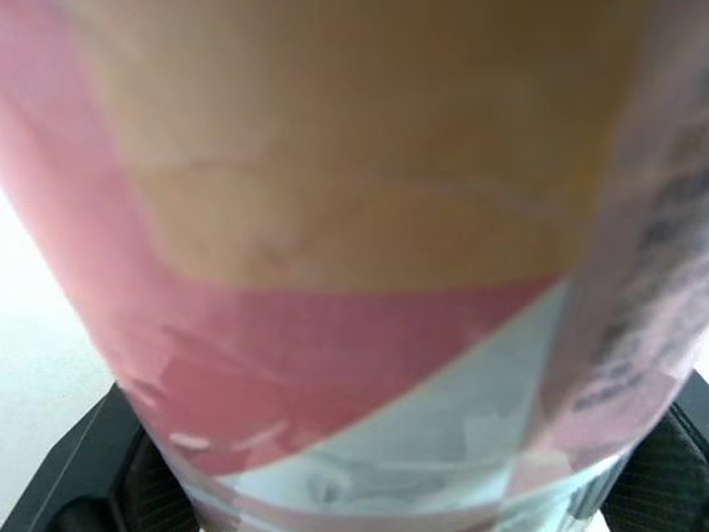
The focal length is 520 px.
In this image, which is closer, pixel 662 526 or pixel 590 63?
pixel 590 63

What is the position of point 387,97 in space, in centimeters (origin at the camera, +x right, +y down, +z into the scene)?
(0.3, -1.3, 3.9)

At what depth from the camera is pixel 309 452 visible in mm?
57

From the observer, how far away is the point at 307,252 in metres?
0.045

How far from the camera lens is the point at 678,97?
0.041m

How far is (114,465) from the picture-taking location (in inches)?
2.42

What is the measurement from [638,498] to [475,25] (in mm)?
66

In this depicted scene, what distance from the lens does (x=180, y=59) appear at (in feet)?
0.129

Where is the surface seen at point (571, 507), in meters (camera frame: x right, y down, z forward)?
(0.028, 0.031, 0.064)

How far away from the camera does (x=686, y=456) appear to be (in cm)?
6.1

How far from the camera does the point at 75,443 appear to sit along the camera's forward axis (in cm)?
6.4

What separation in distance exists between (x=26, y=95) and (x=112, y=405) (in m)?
0.041

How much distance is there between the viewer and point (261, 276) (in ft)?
0.154

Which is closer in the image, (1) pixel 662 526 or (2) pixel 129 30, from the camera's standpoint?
(2) pixel 129 30

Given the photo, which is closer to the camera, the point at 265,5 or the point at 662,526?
the point at 265,5

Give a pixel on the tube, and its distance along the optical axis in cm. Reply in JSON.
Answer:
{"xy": [357, 273], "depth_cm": 4.5}
